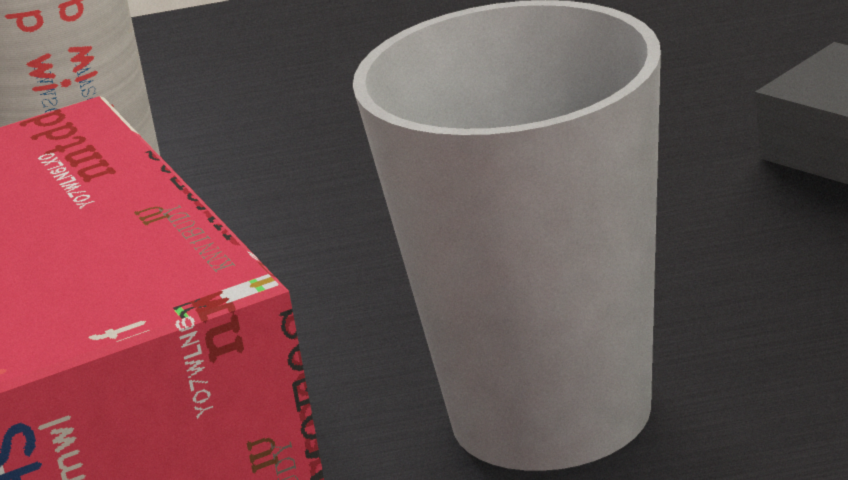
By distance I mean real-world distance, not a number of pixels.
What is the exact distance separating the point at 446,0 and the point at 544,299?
314mm

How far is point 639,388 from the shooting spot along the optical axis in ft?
1.932

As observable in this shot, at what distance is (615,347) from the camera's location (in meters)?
0.574

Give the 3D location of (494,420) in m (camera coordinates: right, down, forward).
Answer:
(0.017, 0.044, 0.583)

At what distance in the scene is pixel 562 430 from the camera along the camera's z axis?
0.580 metres

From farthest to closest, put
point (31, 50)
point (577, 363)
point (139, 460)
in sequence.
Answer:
1. point (31, 50)
2. point (577, 363)
3. point (139, 460)

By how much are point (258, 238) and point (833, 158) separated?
17.2 centimetres

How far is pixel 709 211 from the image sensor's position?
692 millimetres

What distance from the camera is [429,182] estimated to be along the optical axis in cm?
54.6

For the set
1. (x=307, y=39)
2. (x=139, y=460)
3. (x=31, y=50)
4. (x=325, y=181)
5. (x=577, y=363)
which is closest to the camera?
(x=139, y=460)

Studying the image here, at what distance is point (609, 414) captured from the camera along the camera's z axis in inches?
22.95

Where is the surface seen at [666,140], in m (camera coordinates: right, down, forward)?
(0.075, -0.031, 0.735)

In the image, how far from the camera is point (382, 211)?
28.30 inches

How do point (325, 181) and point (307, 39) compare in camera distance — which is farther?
point (307, 39)

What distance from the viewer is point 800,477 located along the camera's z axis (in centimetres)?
57.1

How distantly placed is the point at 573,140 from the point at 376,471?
0.111m

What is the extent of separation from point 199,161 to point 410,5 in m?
0.126

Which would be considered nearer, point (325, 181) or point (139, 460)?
point (139, 460)

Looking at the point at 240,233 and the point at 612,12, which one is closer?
the point at 612,12

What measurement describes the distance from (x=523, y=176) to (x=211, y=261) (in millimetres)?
259

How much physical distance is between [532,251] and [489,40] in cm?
7.0

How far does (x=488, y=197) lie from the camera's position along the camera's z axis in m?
0.541

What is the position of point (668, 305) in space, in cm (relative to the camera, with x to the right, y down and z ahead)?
(6.7, 1.8, 64.8)
